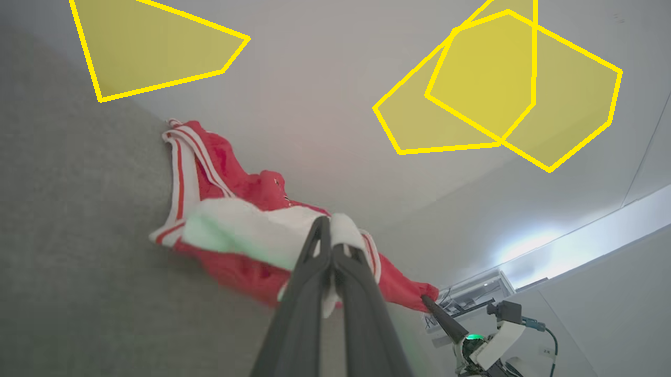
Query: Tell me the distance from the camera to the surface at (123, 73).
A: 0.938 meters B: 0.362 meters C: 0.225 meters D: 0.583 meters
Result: B
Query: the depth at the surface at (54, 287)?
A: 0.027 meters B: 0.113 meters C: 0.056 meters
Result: B
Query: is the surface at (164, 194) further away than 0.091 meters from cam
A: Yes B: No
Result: A
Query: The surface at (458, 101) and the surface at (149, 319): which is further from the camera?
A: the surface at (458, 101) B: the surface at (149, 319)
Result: A
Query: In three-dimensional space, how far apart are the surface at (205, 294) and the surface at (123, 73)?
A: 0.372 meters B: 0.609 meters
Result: A
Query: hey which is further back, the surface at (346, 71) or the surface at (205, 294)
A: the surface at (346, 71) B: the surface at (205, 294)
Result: A
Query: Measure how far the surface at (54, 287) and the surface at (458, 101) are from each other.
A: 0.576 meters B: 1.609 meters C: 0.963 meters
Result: A
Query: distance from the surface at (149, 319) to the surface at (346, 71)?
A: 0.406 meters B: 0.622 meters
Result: A
